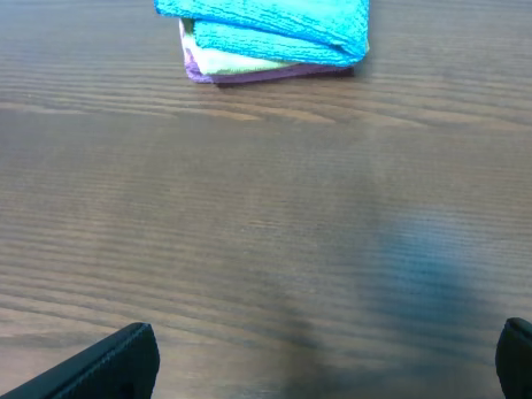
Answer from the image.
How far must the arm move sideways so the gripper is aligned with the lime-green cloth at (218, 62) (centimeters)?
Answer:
8.0 centimeters to the left
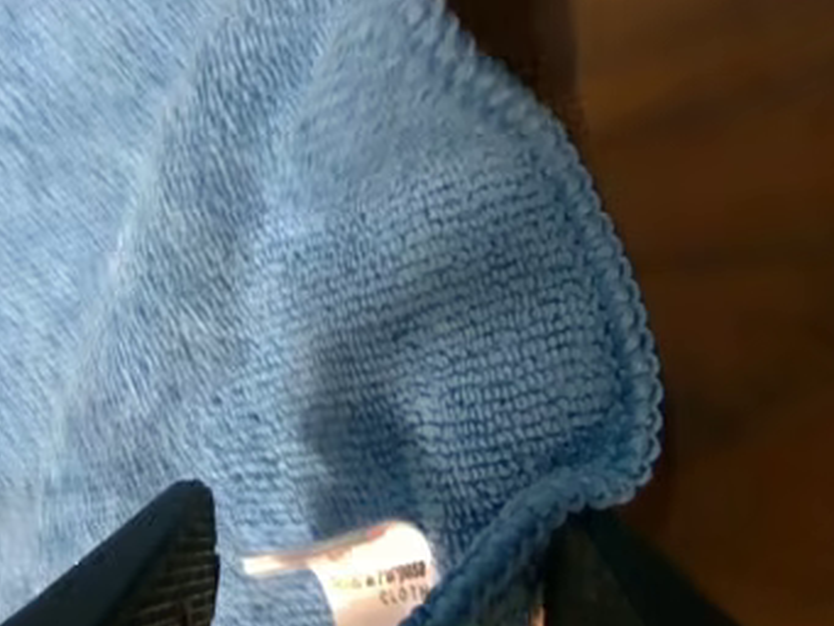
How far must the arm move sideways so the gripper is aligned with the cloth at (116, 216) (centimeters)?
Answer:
4.6 centimeters to the left
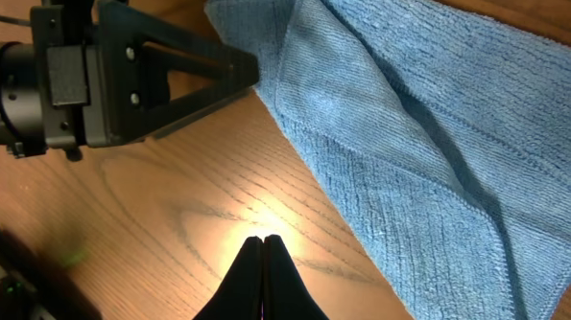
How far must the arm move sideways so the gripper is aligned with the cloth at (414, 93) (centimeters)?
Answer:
9.8 centimeters to the right
